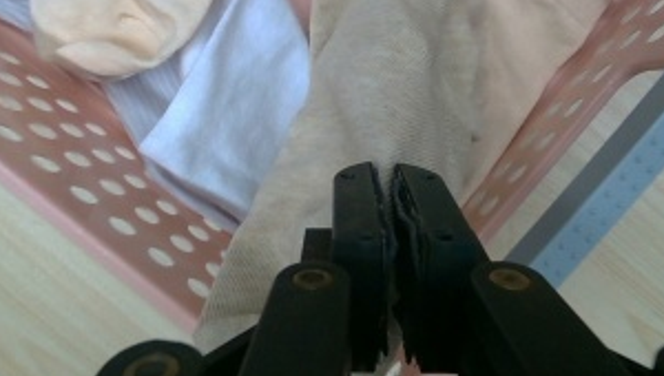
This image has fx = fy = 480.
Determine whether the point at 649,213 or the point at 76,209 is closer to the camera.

The point at 76,209.

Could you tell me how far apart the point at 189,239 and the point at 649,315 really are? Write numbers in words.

Twenty centimetres.

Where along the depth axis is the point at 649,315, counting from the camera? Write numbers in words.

Twenty-one centimetres.

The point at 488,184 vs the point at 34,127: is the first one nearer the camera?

No.

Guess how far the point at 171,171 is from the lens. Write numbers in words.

Seventeen centimetres.

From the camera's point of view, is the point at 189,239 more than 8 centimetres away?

Yes.

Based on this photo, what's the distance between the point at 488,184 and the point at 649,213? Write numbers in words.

Eight centimetres.

